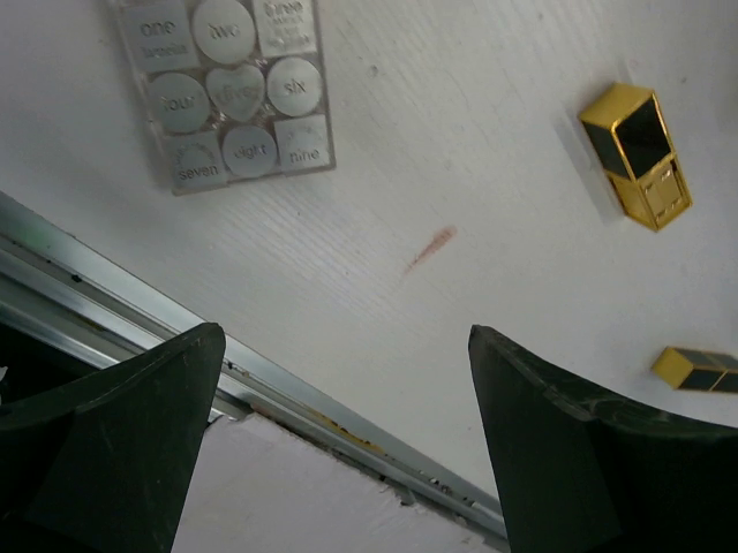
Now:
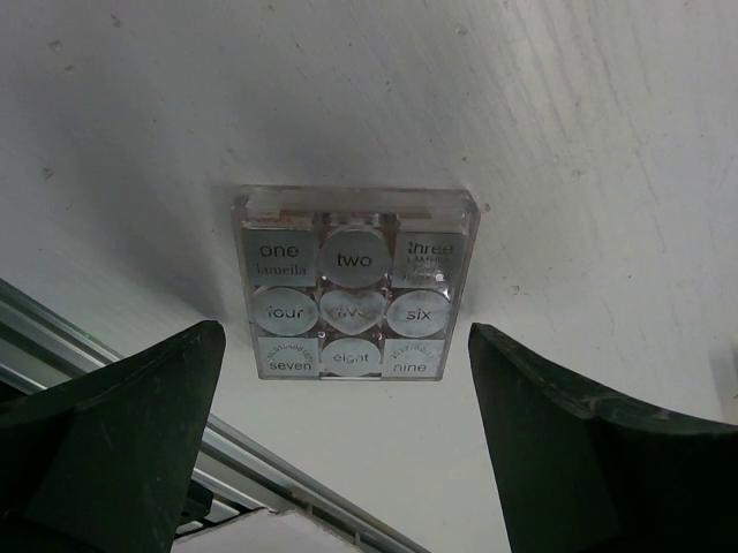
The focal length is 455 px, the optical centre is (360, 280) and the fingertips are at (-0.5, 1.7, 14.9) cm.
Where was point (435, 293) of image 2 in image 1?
[301, 59]
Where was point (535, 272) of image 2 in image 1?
[384, 48]
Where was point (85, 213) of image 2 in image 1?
out of view
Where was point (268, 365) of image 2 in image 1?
[178, 175]
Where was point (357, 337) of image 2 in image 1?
[248, 124]
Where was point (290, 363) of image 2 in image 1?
[197, 168]
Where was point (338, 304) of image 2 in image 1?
[223, 86]
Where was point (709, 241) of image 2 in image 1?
out of view
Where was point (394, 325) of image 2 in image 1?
[277, 103]
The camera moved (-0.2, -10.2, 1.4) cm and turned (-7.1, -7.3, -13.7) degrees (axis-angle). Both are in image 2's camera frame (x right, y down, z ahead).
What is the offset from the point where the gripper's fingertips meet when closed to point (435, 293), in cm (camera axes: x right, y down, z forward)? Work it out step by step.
Same point in image 1: (301, 59)
Lens distortion: small
Corrected for the turn = (301, 59) rotated by (7.1, 7.3, 13.7) degrees = (421, -16)
Disparity in y = -16 - 293 = -309 px
Pixels from centre = -16 - 280 = -296 px
Depth = (focal length * move down - pixels from centre * move ahead) / disparity = (455 * (-10.2) - (-296) * 1.4) / (-309) = (-4641 - (-414.4)) / (-309) = -4226.6 / (-309) = 13.7 cm
Right of the camera = (x - centre x) * depth / focal length = (435 - 360) * 13.7 / 455 = 2.3 cm
Down from the camera = (y - centre y) * depth / focal length = (293 - 280) * 13.7 / 455 = 0.4 cm
From the fingertips = (right, down, depth) - fingertips = (2.3, 0.4, 13.7) - (-0.5, 1.7, 14.9) = (2.8, -1.3, -1.2) cm
Is that point where the fingertips would close? maybe
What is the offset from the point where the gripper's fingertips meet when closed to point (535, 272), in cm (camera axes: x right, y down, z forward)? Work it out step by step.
Same point in image 1: (384, 48)
Lens distortion: small
Corrected for the turn = (384, 48) rotated by (7.1, 7.3, 13.7) degrees = (514, -13)
Disparity in y = -13 - 272 = -285 px
Pixels from centre = -13 - 280 = -293 px
Depth = (focal length * move down - pixels from centre * move ahead) / disparity = (455 * (-10.2) - (-293) * 1.4) / (-285) = (-4641 - (-410.2)) / (-285) = -4230.8 / (-285) = 14.8 cm
Right of the camera = (x - centre x) * depth / focal length = (535 - 360) * 14.8 / 455 = 5.7 cm
Down from the camera = (y - centre y) * depth / focal length = (272 - 280) * 14.8 / 455 = -0.3 cm
From the fingertips = (right, down, depth) - fingertips = (5.7, -0.3, 14.8) - (-0.5, 1.7, 14.9) = (6.2, -2.0, -0.1) cm
Is that point where the fingertips would close? no
